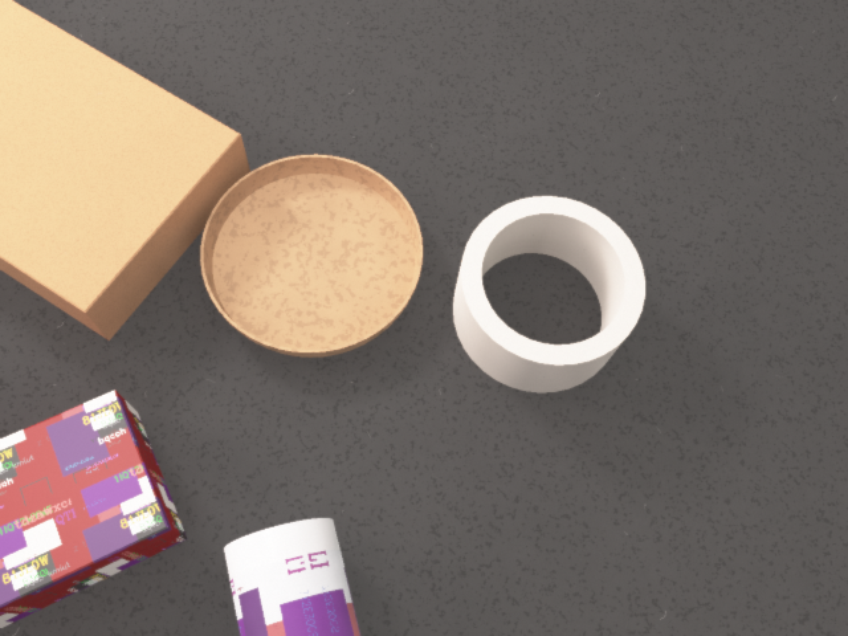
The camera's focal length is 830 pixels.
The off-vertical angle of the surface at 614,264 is 1°.
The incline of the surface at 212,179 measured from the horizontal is 89°.
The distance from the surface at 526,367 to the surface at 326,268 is 13.1 centimeters.
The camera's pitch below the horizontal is 68°.
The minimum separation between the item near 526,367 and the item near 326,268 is 2.1 centimeters.
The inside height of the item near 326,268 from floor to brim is 1.4 centimeters.
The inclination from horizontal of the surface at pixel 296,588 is 9°.
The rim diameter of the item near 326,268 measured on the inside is 12.1 centimeters.
